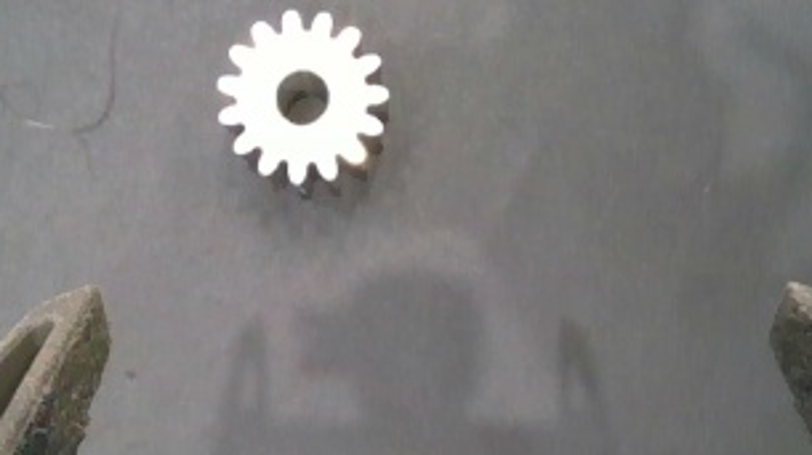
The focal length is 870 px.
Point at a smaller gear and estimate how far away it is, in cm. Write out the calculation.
Pixel: (304, 89)
Endpoints: (303, 19), (303, 190)
Size in pixels = 190 - 19 = 171 px
Actual size ~ 4.8 cm
Distance from the camera = focal length * actual size / size in pixels = 870 * 4.8 / 171 = 24.4 cm
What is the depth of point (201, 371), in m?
0.29
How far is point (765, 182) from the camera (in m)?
0.28
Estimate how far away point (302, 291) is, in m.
0.29
